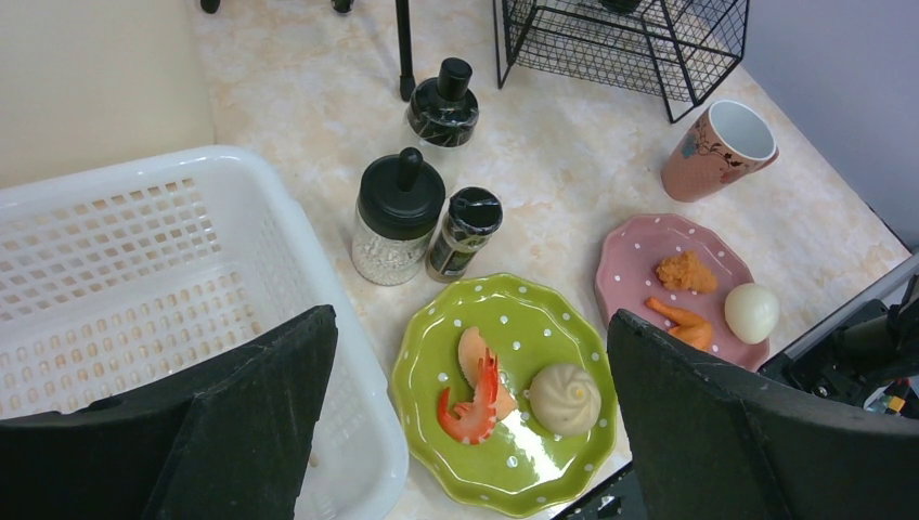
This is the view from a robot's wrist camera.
Question: From the wrist camera's view, if the gripper slides right, is it moving away from or toward the mug located at column 725, row 148?
1) away from
2) toward
Answer: 2) toward

Question: From the point of view of a person staring straight into this camera, is the white basket located at column 164, row 260 toward their left or right?
1) left
2) right
Answer: 2) right

